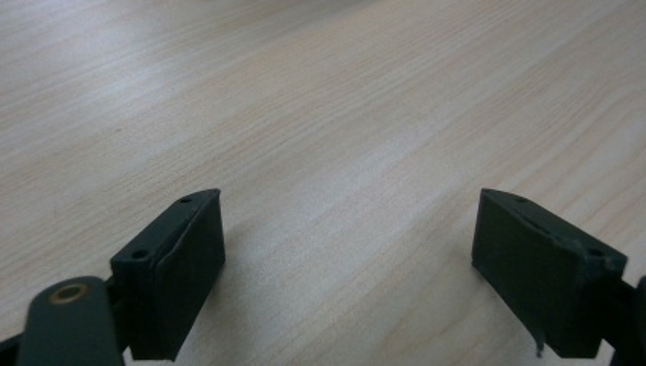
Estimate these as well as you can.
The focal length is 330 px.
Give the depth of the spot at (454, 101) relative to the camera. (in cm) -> 14.1 centimetres.
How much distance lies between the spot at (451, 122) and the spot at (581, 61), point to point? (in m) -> 0.082 metres.
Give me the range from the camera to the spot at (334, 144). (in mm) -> 127 millimetres.
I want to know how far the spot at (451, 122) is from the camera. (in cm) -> 13.5 centimetres.
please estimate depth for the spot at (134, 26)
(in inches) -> 6.3 inches.
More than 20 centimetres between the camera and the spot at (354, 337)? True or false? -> False.
